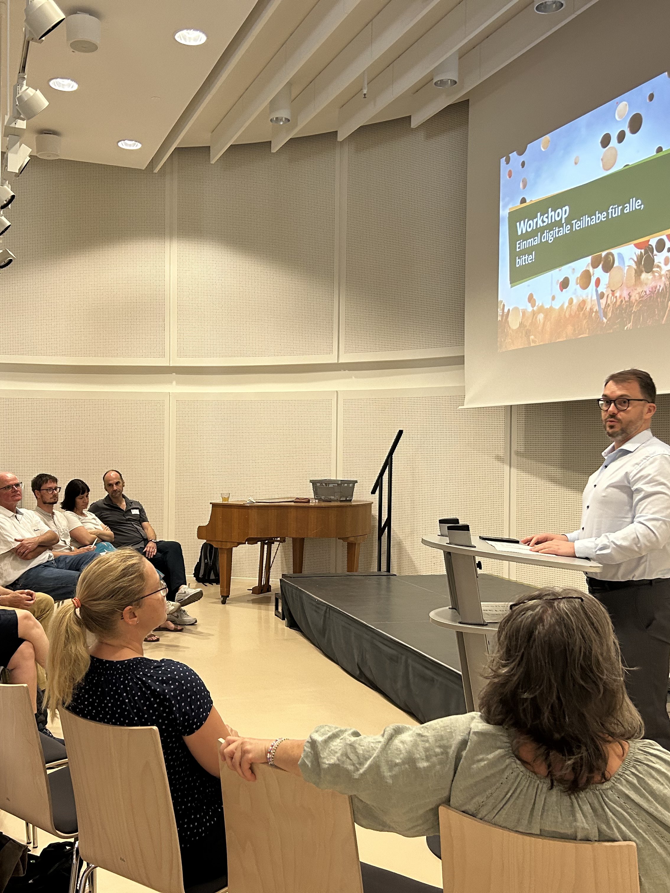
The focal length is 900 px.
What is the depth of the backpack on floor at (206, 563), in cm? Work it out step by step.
Edge pixels: (207, 541), (207, 584)
Physical span ≈ 39.4 cm
Span in the image = 584 - 541 = 43 px
Distance from the camera = focal length × physical span / span in the image = 900 × 39.4 / 43 = 824.7 cm
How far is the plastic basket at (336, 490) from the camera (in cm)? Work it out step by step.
Edge pixels: (310, 483), (357, 483)
Physical span ≈ 39.4 cm
Span in the image = 357 - 310 = 47 px
Distance from the camera = focal length × physical span / span in the image = 900 × 39.4 / 47 = 754.5 cm
